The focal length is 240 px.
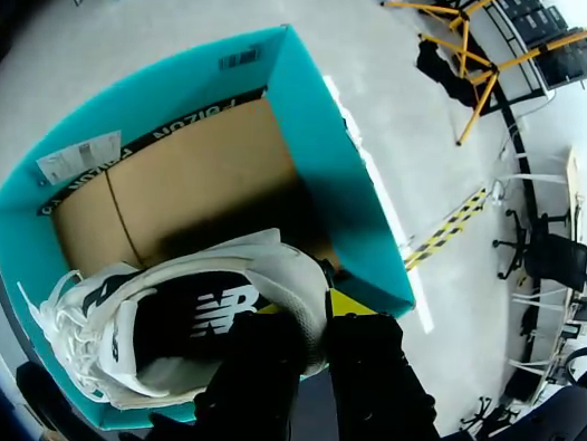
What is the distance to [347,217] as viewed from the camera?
0.237 m

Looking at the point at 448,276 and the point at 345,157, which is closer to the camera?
the point at 345,157

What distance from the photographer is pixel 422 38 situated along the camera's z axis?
129.5cm

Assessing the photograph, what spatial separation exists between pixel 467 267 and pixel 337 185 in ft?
5.852

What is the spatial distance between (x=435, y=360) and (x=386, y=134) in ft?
5.779

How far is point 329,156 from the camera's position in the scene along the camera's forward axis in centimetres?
21.3

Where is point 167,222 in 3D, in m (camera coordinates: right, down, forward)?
(-0.165, 0.005, 0.280)

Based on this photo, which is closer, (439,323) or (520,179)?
(439,323)

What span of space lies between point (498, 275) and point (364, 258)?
228.2 centimetres

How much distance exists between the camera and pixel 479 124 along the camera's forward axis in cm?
144.4

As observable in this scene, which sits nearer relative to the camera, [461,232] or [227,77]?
[227,77]

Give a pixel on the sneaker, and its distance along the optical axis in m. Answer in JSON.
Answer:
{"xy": [183, 324], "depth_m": 0.116}

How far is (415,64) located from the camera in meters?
1.280

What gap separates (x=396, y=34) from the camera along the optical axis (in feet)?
4.080

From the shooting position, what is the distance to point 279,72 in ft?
0.718

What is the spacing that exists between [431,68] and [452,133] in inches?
21.01

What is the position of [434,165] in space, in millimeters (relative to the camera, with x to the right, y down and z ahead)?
(917, -351, 1316)

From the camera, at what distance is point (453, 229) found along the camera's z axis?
4.477 ft
